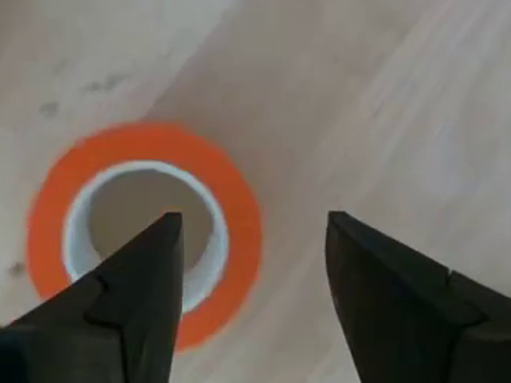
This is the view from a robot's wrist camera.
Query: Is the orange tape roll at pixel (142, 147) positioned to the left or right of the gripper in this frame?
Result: Left
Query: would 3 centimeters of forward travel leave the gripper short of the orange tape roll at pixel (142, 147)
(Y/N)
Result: N
